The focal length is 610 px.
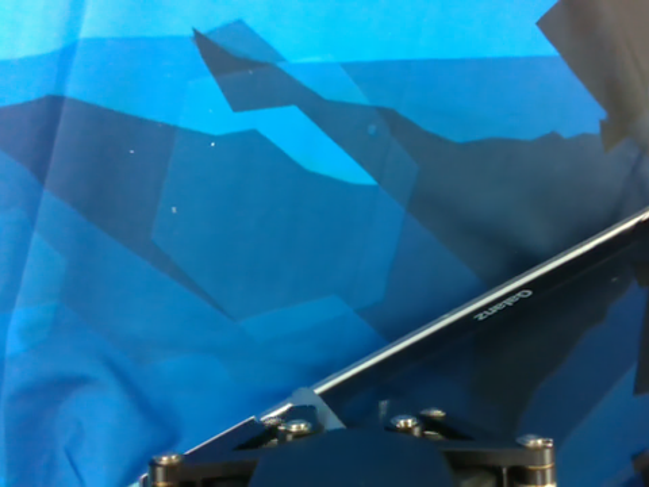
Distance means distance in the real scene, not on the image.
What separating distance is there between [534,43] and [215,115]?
24.8 cm

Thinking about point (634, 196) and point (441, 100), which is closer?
point (441, 100)

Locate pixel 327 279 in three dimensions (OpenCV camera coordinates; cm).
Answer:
(0.2, 2.5, 43.0)

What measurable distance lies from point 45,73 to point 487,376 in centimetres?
30.7

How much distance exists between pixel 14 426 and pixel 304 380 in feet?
0.593

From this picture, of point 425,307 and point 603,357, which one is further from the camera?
point 425,307

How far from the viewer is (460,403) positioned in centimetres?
33.3

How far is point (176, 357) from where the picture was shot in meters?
0.403

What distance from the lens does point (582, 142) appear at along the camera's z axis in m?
0.485

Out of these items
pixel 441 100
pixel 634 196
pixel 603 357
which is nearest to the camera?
pixel 603 357

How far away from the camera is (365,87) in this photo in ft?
1.380

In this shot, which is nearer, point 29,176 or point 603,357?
point 603,357

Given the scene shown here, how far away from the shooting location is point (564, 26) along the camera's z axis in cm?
46.6

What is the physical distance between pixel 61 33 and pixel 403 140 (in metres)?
0.224

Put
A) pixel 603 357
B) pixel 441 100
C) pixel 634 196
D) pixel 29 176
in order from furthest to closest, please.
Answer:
pixel 634 196, pixel 441 100, pixel 29 176, pixel 603 357

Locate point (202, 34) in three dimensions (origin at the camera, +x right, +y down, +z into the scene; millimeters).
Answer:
(-75, -128, 383)

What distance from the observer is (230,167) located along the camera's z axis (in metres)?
0.399

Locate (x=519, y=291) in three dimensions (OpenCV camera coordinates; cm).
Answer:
(13.8, 3.4, 42.6)

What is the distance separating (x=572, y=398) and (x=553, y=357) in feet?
0.135

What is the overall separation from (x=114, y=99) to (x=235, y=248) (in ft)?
0.379

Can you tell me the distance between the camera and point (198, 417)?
0.412 m

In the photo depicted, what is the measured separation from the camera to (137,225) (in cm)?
38.5

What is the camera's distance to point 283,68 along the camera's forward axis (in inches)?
15.81
